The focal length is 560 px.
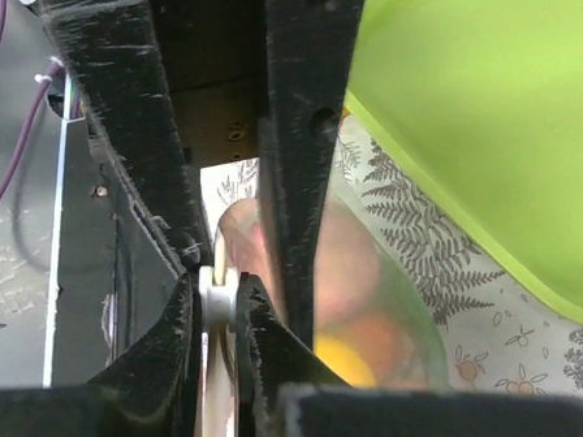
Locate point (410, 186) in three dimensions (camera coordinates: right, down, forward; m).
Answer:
(0.090, -0.025, 0.451)

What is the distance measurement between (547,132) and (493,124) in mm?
37

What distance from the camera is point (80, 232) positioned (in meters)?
0.50

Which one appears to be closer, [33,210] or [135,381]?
[135,381]

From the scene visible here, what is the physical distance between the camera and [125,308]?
0.47 m

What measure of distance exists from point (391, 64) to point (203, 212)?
37.3 cm

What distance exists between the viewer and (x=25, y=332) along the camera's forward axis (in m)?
0.48

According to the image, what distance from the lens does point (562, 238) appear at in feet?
1.36

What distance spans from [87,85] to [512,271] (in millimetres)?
286

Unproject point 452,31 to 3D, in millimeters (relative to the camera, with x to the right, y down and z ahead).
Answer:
(130, -154, 480)

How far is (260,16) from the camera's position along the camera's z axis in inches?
4.86

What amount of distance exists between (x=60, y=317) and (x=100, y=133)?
399 millimetres

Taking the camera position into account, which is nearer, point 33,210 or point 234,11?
point 234,11

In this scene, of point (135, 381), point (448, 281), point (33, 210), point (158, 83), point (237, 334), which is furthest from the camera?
point (33, 210)

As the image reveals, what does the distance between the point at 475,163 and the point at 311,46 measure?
0.34m

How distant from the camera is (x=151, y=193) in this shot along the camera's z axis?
13.9 cm

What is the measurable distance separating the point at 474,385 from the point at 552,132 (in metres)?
0.19

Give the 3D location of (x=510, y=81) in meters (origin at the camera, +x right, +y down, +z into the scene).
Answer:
(0.168, -0.106, 0.457)

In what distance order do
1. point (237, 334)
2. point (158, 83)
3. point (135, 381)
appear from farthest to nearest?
point (158, 83)
point (237, 334)
point (135, 381)

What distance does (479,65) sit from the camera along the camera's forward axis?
46.6cm

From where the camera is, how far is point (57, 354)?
18.36 inches

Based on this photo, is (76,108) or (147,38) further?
(76,108)

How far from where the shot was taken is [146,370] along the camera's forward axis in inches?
3.20
